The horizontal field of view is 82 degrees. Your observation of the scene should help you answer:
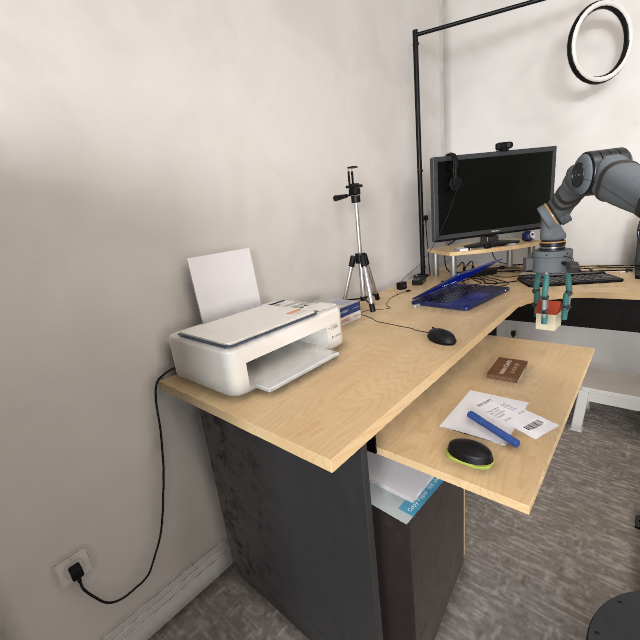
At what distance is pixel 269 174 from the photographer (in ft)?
4.119

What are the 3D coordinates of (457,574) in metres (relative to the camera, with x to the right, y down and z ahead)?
(0.430, 0.796, 1.152)

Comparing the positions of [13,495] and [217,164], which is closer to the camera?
[13,495]

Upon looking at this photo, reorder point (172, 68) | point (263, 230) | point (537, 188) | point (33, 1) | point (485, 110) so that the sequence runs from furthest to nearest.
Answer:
point (485, 110) > point (537, 188) > point (263, 230) > point (172, 68) > point (33, 1)

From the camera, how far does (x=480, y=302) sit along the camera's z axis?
53.93 inches

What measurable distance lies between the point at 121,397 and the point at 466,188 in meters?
1.665

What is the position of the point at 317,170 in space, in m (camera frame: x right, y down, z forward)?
(-0.010, -0.579, 1.426)

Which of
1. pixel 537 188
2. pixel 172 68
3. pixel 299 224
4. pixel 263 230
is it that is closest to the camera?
pixel 172 68

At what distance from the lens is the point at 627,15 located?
1.485 meters

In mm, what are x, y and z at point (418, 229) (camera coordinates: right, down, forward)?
(556, -511, 2077)

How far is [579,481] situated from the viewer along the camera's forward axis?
4.859 feet

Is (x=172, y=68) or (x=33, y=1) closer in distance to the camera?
(x=33, y=1)

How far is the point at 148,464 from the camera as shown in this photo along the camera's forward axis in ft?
3.417

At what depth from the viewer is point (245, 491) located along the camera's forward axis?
1.042 m

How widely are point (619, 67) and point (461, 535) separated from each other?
1.942 metres

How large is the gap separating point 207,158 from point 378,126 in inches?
37.53

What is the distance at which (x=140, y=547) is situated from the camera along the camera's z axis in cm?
104.9

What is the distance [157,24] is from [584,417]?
2.367m

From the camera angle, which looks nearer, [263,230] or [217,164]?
[217,164]

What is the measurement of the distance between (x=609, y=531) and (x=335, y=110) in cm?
182.2

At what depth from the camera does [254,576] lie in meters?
1.167

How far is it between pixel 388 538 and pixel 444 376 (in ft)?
1.543

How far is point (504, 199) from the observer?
1795mm
